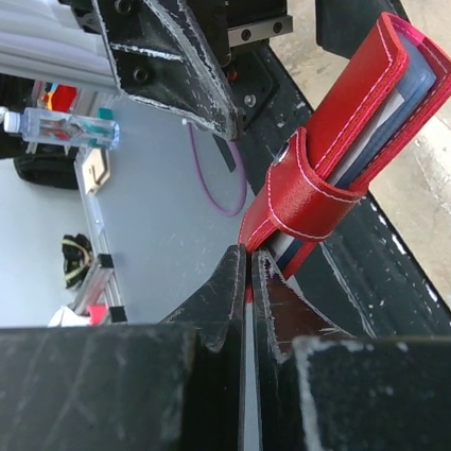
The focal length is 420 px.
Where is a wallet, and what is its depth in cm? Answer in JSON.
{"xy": [374, 111], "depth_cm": 10.6}
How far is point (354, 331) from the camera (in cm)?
3.3
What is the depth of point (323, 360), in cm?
3.2
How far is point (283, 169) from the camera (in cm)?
12.9
